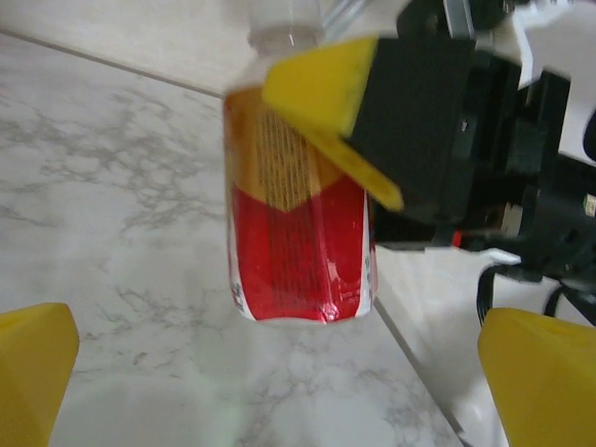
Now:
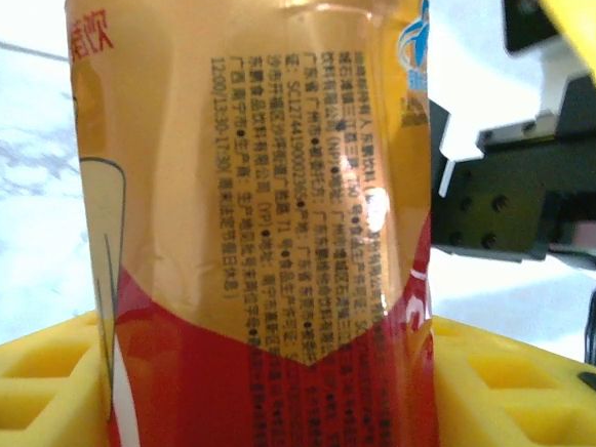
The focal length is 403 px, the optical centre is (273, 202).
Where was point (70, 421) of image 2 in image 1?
on the gripper
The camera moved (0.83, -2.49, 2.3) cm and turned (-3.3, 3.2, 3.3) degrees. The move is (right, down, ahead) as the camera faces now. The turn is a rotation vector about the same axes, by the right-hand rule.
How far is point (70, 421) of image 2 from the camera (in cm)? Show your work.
Match in image 1: it moves with the camera, so can't triangulate
Estimated depth ≈ 5.7 cm
